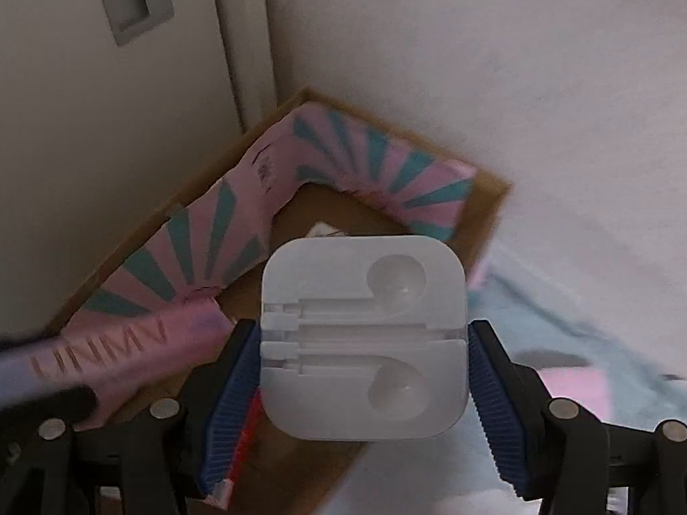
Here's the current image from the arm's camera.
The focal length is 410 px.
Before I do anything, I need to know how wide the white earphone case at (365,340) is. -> 5.2 cm
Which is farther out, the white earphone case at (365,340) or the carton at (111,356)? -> The carton
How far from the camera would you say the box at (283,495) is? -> 23.2 cm
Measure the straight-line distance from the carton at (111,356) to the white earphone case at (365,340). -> 11.5 cm
